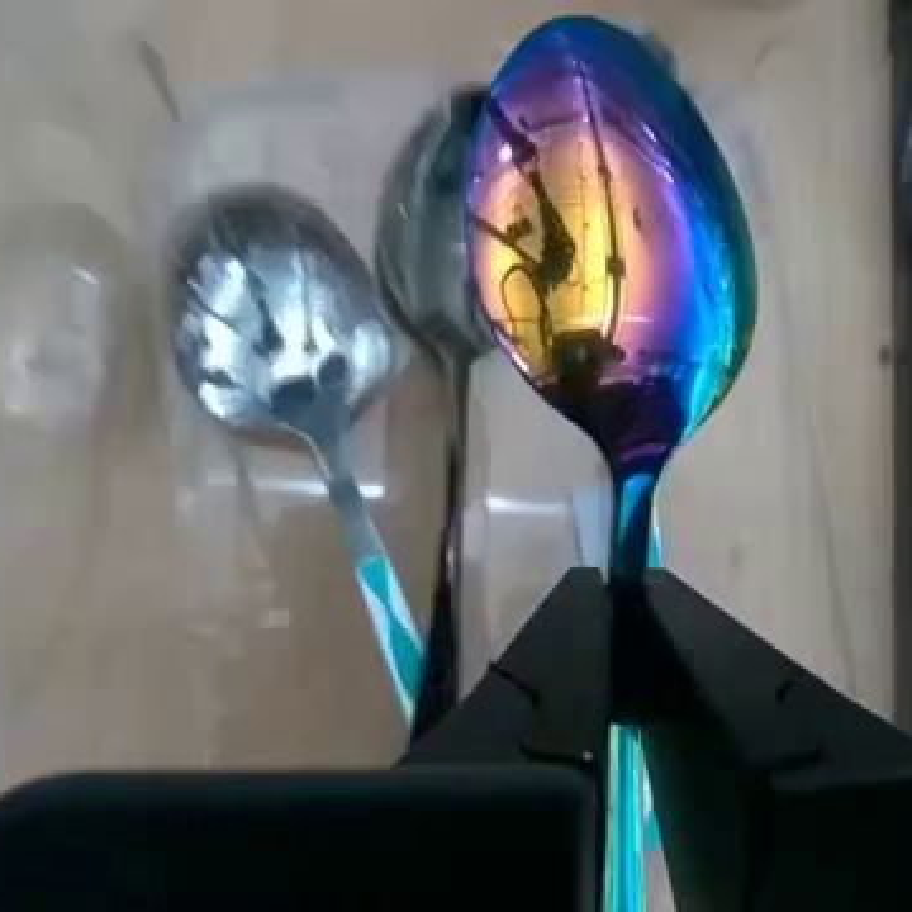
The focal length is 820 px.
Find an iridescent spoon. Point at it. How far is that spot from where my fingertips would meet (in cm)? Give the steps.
Where the fingertips would meet: pixel (615, 600), depth ≈ 10.9 cm
Iridescent spoon: pixel (614, 269), depth ≈ 9.0 cm
Forward = object depth - fingertip depth = 9.0 - 10.9 = -1.9 cm
Right of the fingertips ≈ -0.2 cm
Down from the fingertips ≈ -3.9 cm
Distance = sqrt(forward^2 + right^2 + down^2) = sqrt((-1.9)^2 + (-0.2)^2 + (-3.9)^2) = 4.3 cm
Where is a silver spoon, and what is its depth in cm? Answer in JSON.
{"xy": [421, 267], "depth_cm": 17.6}
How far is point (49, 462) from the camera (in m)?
0.162
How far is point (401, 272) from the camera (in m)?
0.176
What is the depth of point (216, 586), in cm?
16.7
